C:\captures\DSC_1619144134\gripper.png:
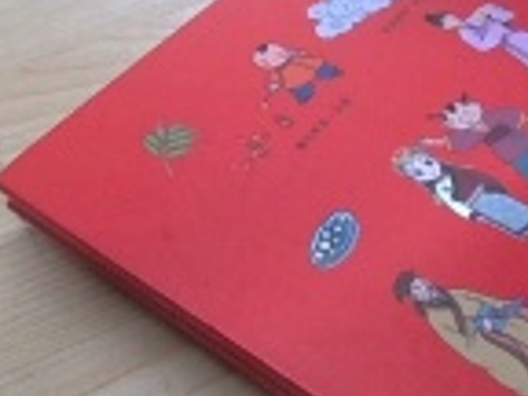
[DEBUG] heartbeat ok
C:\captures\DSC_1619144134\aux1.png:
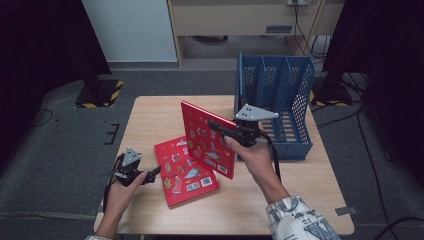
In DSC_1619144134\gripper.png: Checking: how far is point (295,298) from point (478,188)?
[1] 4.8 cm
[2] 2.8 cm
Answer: 1
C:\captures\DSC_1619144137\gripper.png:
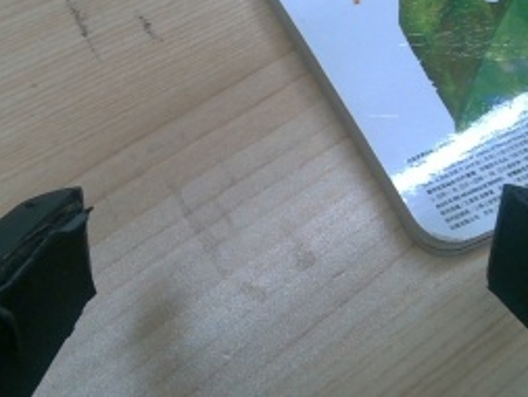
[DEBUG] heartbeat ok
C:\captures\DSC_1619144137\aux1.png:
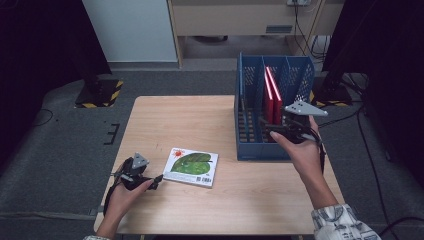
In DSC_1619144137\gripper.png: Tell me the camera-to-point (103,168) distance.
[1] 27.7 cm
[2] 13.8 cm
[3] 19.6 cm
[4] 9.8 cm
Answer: 2
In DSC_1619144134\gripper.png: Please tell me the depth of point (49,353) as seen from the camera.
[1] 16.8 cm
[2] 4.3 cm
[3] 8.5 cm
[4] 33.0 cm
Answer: 1
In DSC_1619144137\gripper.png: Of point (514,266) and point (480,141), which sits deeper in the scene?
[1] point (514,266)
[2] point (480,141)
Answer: 2
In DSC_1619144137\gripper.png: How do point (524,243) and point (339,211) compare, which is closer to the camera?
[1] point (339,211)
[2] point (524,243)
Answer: 2
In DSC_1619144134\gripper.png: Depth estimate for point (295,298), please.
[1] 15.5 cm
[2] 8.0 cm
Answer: 1
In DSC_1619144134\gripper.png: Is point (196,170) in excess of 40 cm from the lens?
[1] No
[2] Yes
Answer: 1
